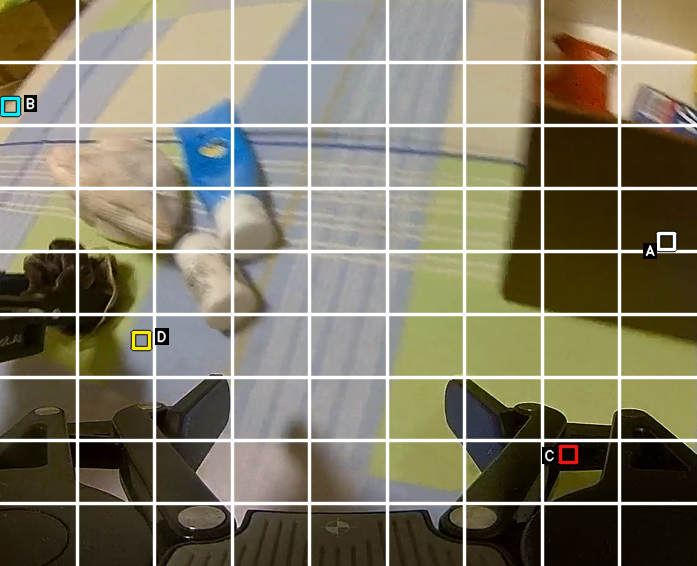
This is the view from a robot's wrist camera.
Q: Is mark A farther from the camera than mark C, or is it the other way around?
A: I'd go with mark A.
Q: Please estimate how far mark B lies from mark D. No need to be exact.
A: 41 centimetres
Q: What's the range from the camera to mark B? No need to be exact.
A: Mark B sits about 41 centimetres away.
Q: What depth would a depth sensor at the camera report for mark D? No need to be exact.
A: Maybe 24 centimetres.
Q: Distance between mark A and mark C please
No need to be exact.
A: approx 9 centimetres
